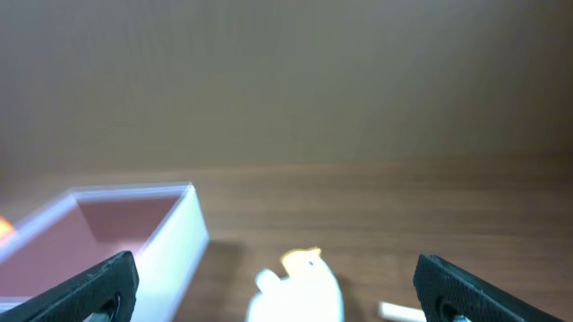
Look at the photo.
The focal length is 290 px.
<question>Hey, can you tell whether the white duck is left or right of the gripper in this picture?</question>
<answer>right</answer>
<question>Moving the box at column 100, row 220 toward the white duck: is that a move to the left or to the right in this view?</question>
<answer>right</answer>
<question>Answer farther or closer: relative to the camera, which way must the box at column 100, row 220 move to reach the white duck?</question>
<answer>closer</answer>
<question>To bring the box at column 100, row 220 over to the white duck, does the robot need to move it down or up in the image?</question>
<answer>down</answer>
